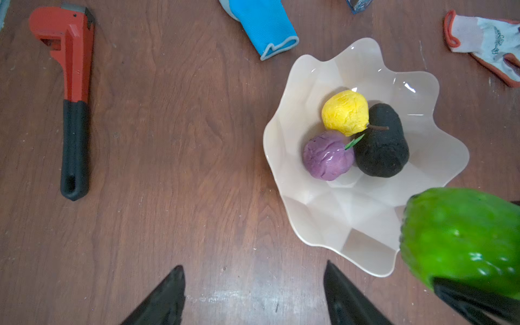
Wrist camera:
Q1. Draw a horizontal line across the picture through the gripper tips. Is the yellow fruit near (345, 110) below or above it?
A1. above

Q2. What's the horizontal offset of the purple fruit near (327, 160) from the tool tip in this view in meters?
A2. right 0.086 m

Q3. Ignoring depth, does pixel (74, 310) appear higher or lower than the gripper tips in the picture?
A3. lower

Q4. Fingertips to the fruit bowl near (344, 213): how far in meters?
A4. approx. 0.188 m

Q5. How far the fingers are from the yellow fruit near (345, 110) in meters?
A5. approx. 0.209 m

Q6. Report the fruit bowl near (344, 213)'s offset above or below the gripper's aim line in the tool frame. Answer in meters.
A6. down 0.072 m

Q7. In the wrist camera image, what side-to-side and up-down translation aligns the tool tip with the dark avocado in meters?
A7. right 0.156 m, up 0.003 m

